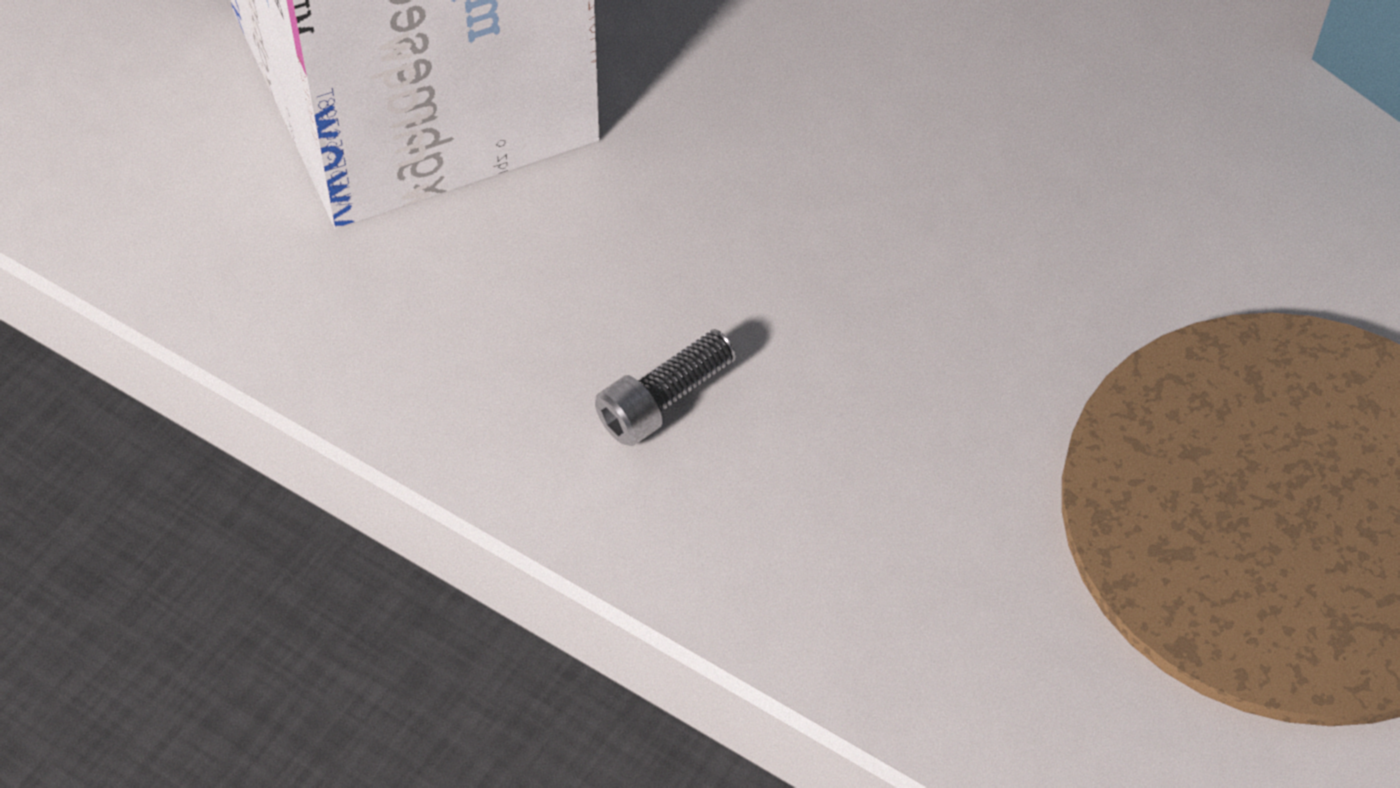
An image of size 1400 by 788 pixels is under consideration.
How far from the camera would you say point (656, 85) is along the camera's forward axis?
520mm

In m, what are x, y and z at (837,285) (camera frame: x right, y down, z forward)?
(0.028, -0.022, 0.489)

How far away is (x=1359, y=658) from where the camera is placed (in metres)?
0.436

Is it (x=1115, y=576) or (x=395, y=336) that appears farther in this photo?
(x=395, y=336)

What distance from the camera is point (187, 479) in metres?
1.506

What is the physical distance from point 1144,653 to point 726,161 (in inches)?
5.60

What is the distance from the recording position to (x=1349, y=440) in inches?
18.25

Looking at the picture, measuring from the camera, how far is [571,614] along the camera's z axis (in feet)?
1.488

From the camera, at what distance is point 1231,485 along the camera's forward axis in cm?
45.7

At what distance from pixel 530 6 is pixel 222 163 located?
0.272ft

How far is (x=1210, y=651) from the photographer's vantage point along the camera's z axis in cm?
43.7

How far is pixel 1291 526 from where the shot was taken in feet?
1.483

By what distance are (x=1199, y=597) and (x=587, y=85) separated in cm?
16.4

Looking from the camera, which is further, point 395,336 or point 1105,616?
point 395,336

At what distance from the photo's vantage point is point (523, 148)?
0.501 meters

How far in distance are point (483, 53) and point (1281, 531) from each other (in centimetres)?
18.2

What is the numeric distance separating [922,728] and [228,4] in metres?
0.232

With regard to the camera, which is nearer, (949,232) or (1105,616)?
(1105,616)

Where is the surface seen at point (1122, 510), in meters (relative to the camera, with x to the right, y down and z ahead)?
(0.081, 0.022, 0.454)

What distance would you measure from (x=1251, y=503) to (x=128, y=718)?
1.068m

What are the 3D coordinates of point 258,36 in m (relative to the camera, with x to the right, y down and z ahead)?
(-0.094, -0.076, 0.504)
